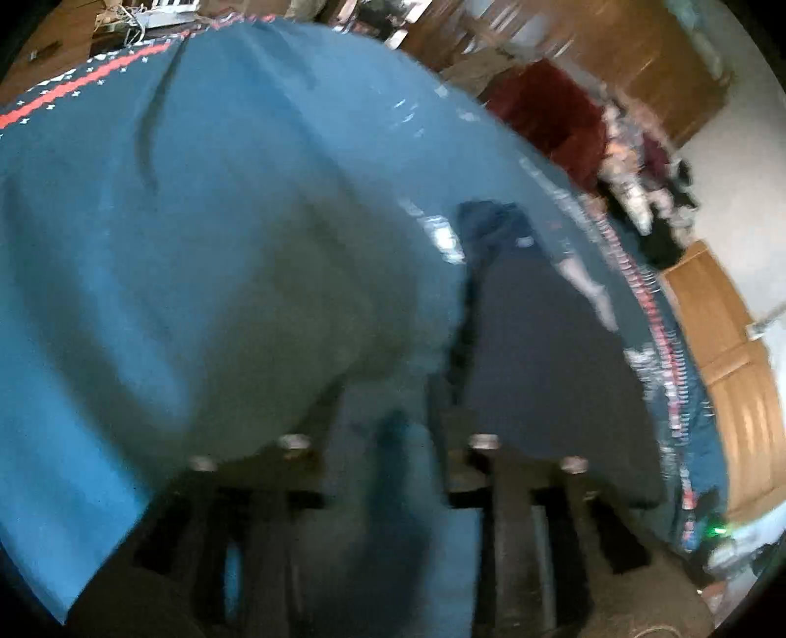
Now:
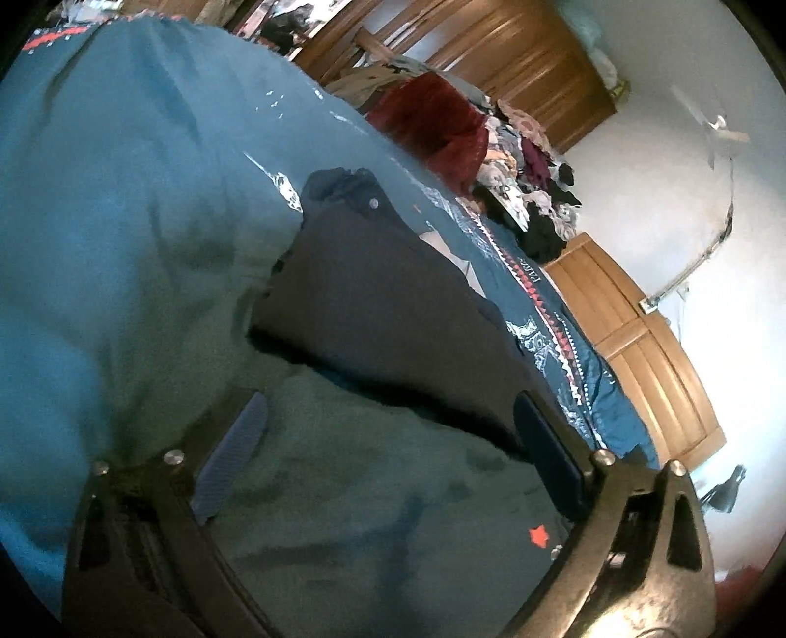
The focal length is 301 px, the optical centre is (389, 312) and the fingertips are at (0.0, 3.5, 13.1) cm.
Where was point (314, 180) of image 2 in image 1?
[466, 216]
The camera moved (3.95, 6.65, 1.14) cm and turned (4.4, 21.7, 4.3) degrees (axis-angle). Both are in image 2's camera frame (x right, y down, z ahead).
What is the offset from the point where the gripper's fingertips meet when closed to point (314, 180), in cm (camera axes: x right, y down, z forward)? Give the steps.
In image 1: (466, 216)
Lens distortion: too large to triangulate
Depth ≈ 27.7 cm
Right of the camera ≈ -7.6 cm
Down from the camera ≈ -13.4 cm
Offset = (right, down, depth) − fingertips = (-7.6, -13.4, 27.7) − (0.0, 3.5, 13.1) = (-7.6, -16.9, 14.6) cm
Would the fingertips close on that exact spot? no
